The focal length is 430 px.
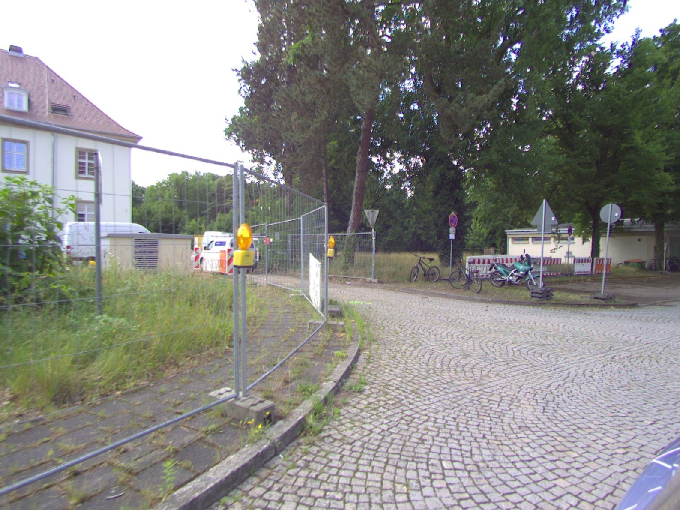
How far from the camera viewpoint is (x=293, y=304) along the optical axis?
8847 millimetres

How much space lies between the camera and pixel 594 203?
28813mm

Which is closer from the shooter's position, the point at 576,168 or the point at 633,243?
the point at 576,168

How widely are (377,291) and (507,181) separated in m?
11.8

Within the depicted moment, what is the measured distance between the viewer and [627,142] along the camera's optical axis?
2335 centimetres

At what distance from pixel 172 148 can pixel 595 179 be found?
29.3 metres

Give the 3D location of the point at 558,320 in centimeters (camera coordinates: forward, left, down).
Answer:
(937, -470, 135)

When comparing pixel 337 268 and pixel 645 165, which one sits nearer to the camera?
pixel 337 268

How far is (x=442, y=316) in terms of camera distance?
9.18 meters

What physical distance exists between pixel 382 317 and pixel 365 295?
3.74 metres

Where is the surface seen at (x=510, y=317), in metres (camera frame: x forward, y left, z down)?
(9.53, -3.75, 1.33)

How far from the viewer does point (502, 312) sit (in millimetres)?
10449

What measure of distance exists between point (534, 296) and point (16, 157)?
3263 cm

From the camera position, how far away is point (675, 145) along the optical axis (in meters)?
27.0

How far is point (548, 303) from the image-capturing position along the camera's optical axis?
12901 mm

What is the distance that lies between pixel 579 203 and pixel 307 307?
87.8ft

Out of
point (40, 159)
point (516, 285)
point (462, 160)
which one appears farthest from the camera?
point (40, 159)

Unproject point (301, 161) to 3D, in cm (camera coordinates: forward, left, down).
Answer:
(1830, 167, -387)

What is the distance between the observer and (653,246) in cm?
3864

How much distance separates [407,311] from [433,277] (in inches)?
372

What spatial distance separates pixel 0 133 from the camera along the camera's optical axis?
2749 cm

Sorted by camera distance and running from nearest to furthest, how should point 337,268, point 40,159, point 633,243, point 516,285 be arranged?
point 516,285 → point 337,268 → point 40,159 → point 633,243

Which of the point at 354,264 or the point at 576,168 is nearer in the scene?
the point at 354,264
